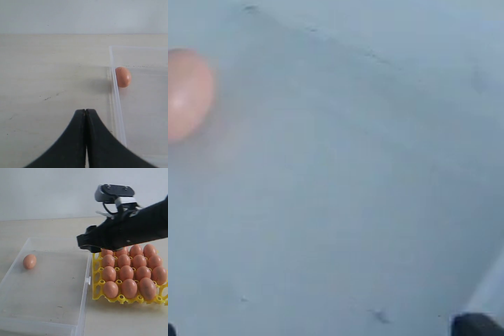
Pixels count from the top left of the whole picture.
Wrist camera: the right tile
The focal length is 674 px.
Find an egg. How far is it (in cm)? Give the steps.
Position in the image: (171, 93)
Endpoints: (173, 49), (173, 143)
Span in the image = 143 - 49 = 94 px
Actual span ≈ 4.9 cm
Distance from the camera = focal length · actual span / span in the image = 674 · 4.9 / 94 = 35.1 cm
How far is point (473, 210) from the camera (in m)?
0.313
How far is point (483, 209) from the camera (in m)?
0.312
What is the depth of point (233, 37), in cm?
40.6
